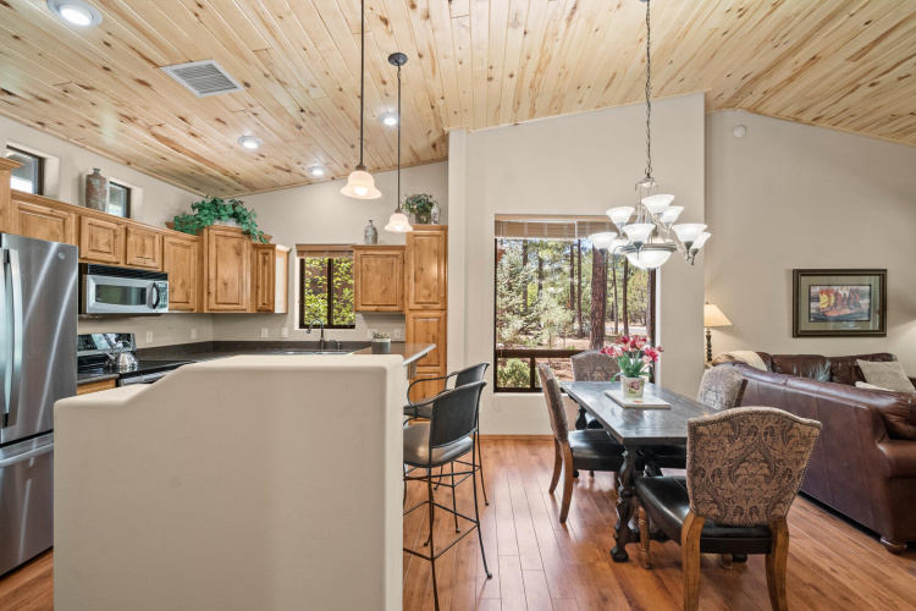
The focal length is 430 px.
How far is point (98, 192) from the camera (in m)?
3.385
